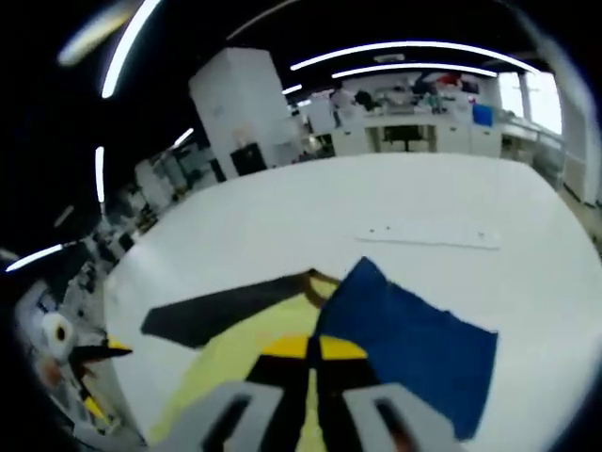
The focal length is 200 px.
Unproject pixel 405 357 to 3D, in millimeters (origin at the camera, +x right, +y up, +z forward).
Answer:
(111, -132, 183)

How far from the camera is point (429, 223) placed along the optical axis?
1.163 feet

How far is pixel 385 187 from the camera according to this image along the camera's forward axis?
524 millimetres

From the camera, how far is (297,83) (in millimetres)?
4195

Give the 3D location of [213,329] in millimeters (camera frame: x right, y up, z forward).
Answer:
(-173, -154, 303)

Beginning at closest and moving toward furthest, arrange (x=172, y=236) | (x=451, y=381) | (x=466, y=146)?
1. (x=451, y=381)
2. (x=172, y=236)
3. (x=466, y=146)

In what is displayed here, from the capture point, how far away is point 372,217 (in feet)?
1.408

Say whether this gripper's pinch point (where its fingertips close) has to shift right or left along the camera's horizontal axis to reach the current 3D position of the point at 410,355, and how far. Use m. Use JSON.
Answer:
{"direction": "right", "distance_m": 0.106}

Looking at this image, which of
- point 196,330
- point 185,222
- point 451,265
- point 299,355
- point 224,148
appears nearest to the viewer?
point 299,355

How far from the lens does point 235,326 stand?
0.293 meters

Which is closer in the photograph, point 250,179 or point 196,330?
point 196,330

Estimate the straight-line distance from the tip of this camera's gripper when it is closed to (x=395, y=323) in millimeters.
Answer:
144

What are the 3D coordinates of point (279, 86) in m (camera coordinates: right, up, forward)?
(-0.497, 2.599, 2.454)

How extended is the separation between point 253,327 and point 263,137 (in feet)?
8.799

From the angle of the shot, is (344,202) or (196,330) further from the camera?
(344,202)

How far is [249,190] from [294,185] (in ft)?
0.926

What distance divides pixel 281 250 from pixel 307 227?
0.090m

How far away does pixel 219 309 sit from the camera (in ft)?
1.116

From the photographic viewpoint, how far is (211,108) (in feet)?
7.027

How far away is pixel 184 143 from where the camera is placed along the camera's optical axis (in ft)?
13.576

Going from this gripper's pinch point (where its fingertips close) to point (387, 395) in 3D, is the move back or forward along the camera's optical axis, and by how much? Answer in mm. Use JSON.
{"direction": "back", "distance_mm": 78}

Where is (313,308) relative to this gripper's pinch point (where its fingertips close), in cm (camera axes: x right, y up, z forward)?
(-0.6, -4.1, 15.7)

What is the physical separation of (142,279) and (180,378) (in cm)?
57.3

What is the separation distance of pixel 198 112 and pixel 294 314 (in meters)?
3.384

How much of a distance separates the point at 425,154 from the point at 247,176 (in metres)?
1.042

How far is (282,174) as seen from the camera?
94.2 cm
